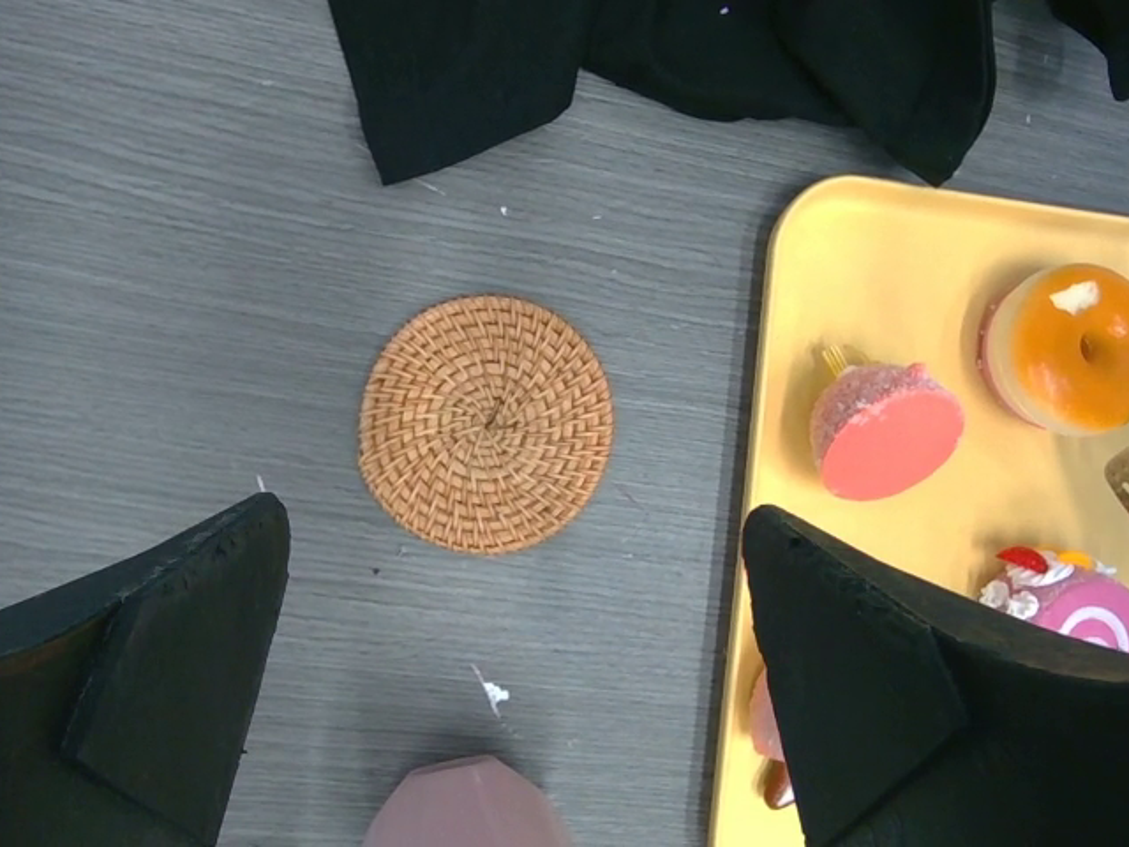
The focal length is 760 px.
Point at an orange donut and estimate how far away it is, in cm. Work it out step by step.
Position in the image: (1071, 334)
Edge pixels: (1074, 265), (1074, 434)
Apparent size = 434 - 265 = 169 px
True size ~ 6.7 cm
Distance = focal length * true size / apparent size = 760 * 6.7 / 169 = 30.1 cm
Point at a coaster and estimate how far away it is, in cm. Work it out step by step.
Position in the image: (484, 424)
Edge pixels: (486, 297), (486, 553)
Apparent size = 553 - 297 = 256 px
True size ~ 9.7 cm
Distance = focal length * true size / apparent size = 760 * 9.7 / 256 = 28.8 cm
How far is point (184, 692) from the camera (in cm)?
10.4
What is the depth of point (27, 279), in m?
0.266
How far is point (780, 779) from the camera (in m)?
0.311
